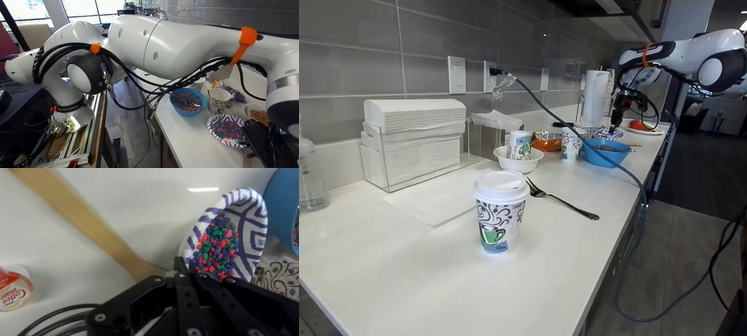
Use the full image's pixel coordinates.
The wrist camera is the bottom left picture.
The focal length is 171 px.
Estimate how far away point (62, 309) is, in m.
0.20
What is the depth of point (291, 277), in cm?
23.2
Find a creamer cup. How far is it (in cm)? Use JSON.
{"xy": [15, 291], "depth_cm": 14.6}
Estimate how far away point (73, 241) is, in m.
0.17
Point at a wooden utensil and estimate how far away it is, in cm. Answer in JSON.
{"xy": [81, 219], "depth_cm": 16.4}
